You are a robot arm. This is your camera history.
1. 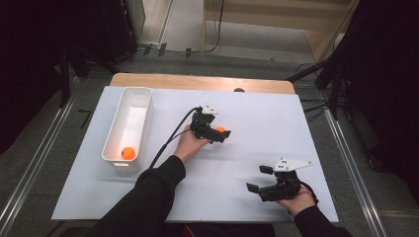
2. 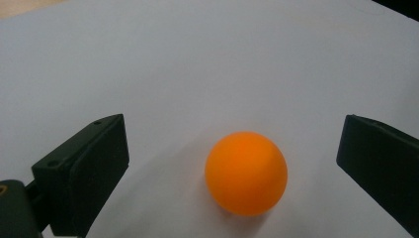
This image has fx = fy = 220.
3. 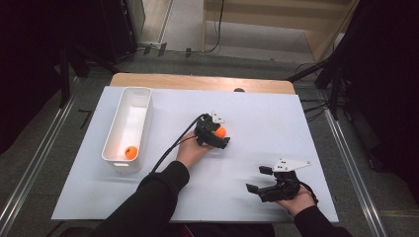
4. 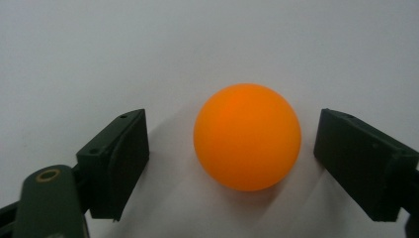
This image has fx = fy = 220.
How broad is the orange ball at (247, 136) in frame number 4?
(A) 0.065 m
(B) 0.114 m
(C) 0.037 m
C

